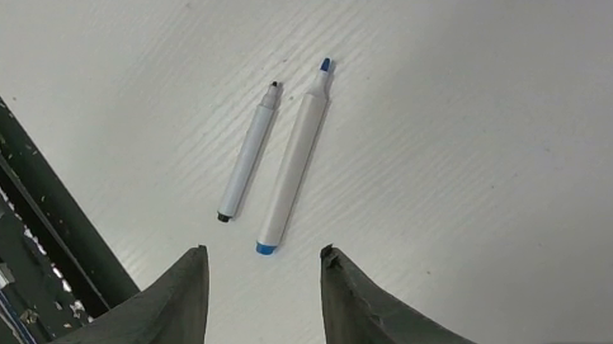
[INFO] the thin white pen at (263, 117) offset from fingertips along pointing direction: 125 mm
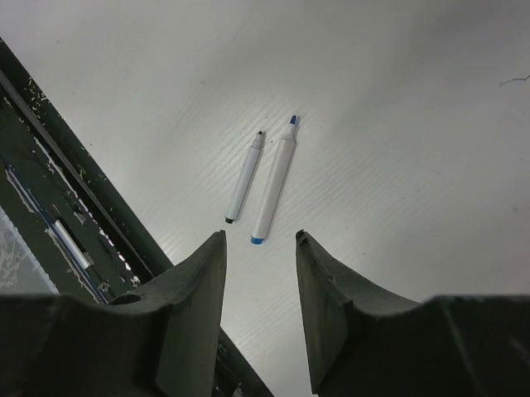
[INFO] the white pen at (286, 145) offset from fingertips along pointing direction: 116 mm
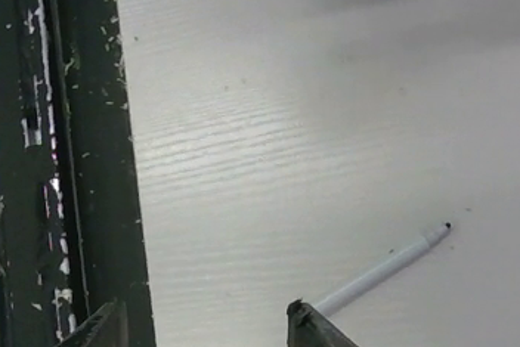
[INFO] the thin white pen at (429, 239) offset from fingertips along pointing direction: 100 mm
